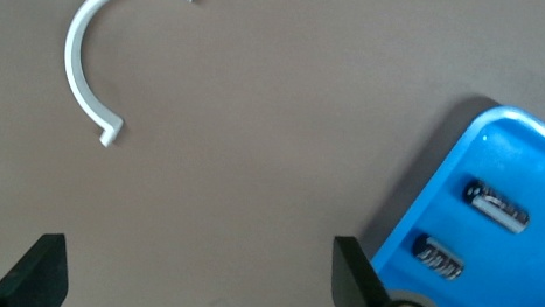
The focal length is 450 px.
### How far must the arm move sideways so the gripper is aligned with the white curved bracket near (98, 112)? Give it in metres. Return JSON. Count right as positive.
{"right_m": -0.125}

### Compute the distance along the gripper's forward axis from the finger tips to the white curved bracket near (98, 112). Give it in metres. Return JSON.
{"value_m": 0.310}

